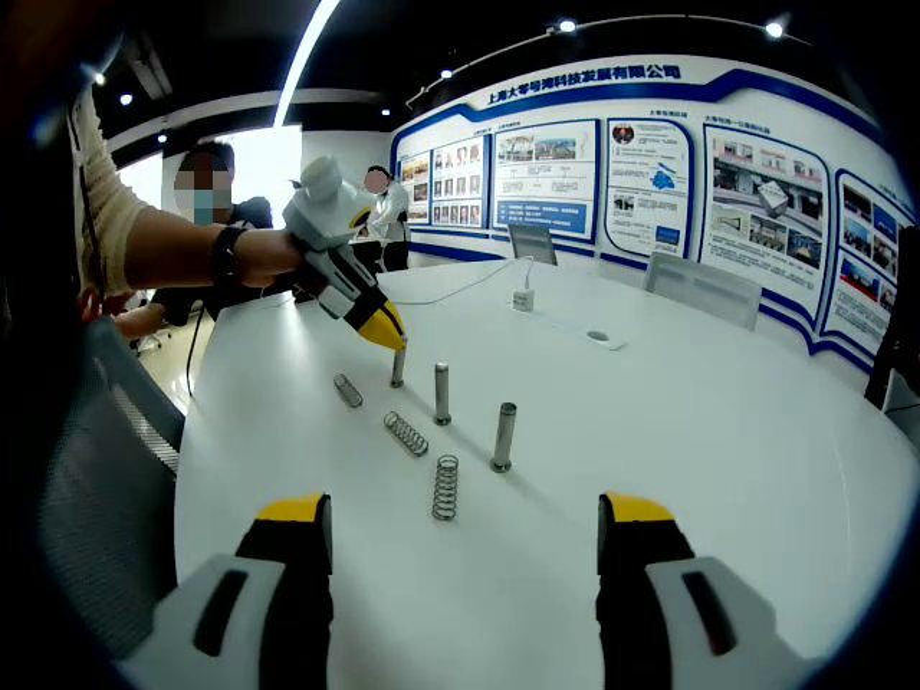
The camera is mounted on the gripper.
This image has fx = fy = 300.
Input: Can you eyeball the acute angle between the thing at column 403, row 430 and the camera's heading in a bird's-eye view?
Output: 41 deg.
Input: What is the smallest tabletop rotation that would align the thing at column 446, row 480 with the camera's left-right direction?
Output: 87 deg.
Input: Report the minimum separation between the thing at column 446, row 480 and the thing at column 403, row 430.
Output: 1.5 cm.
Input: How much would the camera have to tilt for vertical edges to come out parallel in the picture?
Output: 24 deg.
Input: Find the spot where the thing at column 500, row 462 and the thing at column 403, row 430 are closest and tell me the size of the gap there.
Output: 5.2 cm.
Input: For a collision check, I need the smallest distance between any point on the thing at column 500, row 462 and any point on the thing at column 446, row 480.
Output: 2.4 cm.
